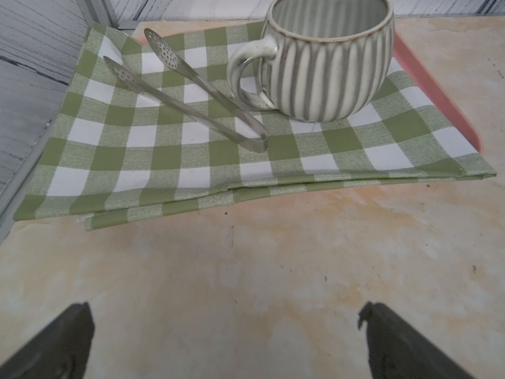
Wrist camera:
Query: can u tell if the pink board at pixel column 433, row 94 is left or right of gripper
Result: I'm going with right.
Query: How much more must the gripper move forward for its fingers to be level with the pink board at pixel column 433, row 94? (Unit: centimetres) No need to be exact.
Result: 17cm or so.
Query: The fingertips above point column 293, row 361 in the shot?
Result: Yes.
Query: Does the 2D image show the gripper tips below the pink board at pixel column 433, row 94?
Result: Yes.
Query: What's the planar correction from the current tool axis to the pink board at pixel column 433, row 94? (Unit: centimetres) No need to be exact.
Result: It's 18cm to the right and 2cm up in the gripper's frame.
